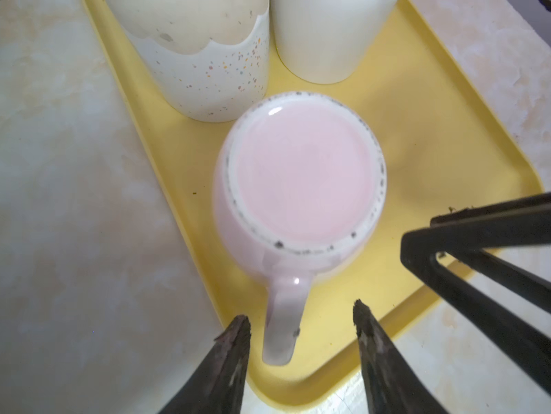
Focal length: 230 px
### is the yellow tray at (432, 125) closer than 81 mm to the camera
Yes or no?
no

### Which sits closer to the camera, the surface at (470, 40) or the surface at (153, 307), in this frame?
surface at (153, 307)

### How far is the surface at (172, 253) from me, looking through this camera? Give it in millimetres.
169

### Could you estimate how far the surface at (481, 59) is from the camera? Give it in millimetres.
213

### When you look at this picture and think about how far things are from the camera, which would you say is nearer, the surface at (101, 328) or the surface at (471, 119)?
surface at (101, 328)

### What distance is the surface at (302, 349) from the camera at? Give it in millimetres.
155

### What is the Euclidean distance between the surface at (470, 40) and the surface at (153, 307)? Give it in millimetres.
369

